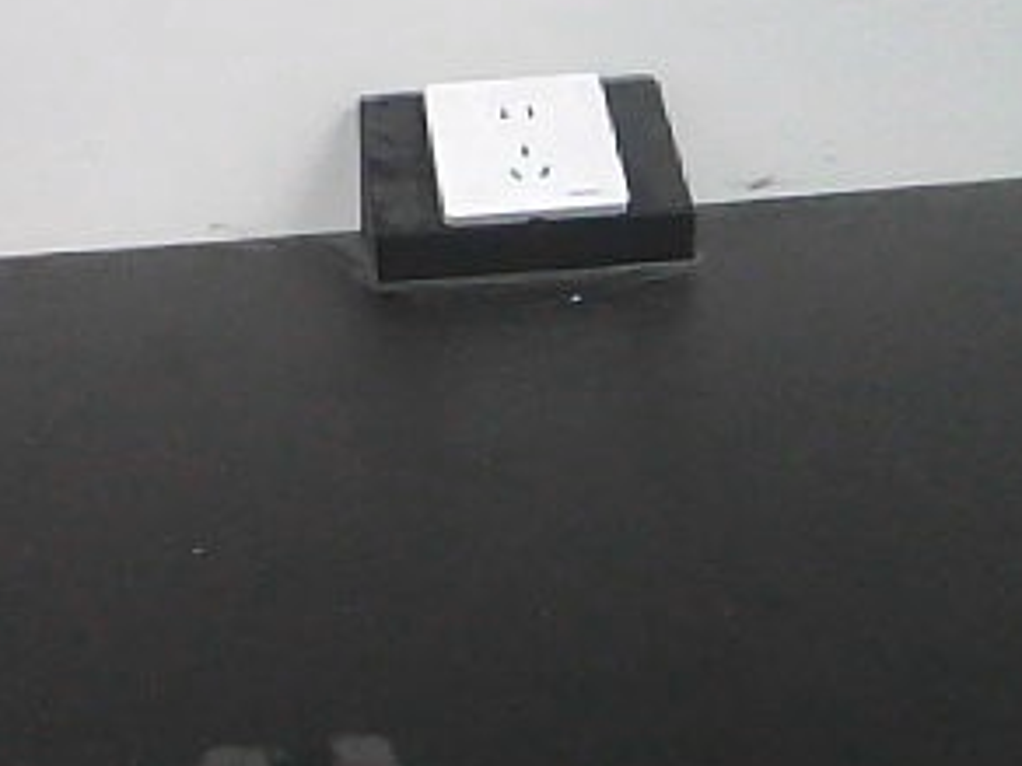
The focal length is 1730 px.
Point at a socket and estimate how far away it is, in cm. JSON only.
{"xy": [526, 180], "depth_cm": 78.6}
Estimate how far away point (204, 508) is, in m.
0.583
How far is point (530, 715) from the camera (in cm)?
45.5
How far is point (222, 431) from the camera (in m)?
0.643
